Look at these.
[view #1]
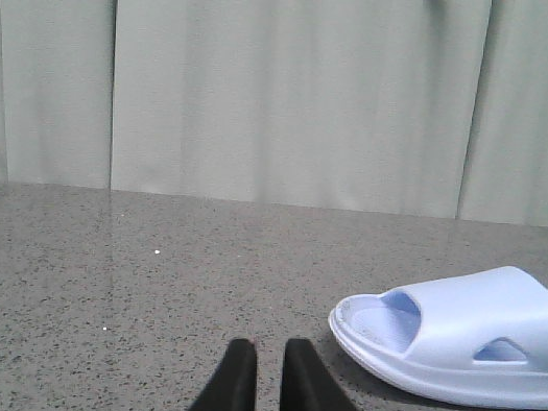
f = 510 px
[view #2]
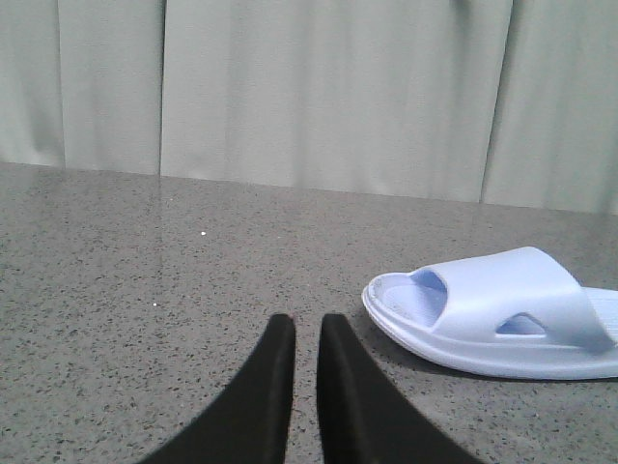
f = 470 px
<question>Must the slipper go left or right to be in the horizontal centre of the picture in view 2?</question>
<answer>Left</answer>
